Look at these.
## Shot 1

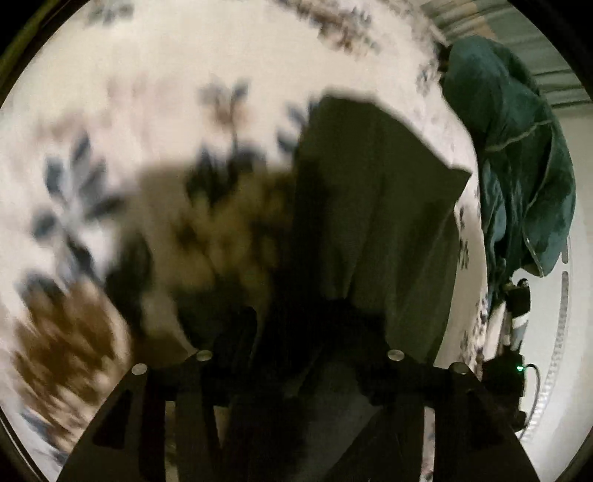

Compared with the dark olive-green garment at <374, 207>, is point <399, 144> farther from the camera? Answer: Yes.
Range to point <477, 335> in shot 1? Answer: Roughly 0.395 metres.
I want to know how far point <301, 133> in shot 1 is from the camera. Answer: Roughly 0.164 metres.
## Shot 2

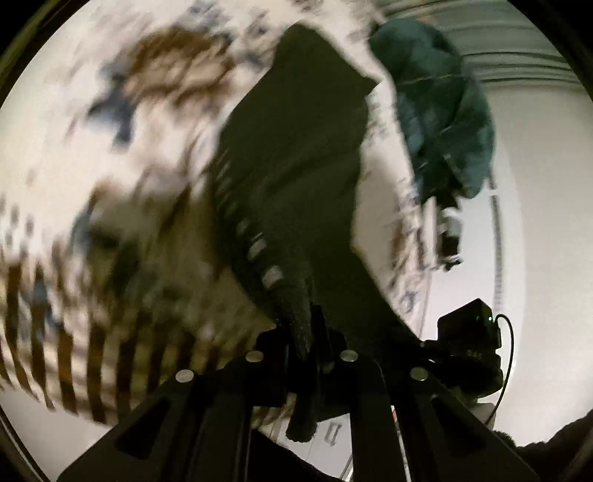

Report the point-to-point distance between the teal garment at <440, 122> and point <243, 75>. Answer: Roughly 0.779 metres.
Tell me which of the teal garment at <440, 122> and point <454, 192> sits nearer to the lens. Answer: The teal garment at <440, 122>.
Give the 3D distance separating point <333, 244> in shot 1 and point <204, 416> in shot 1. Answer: Roughly 0.136 metres.
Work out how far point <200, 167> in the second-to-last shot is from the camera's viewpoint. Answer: Roughly 0.126 metres.
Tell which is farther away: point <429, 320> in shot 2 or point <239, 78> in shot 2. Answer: Point <429, 320> in shot 2.
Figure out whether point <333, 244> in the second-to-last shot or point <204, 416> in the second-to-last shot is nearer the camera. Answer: Point <204, 416> in the second-to-last shot.
